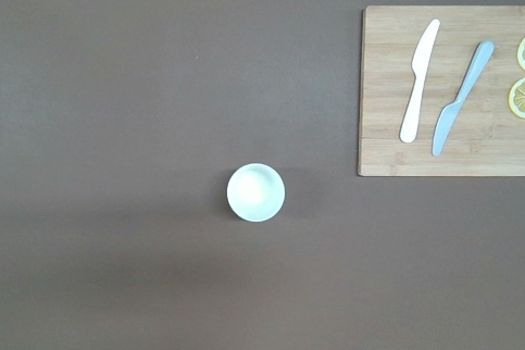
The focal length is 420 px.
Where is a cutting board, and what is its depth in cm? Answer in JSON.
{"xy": [492, 141], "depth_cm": 60.9}
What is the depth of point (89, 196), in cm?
63.3
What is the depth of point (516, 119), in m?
0.604
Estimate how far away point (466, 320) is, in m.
0.661
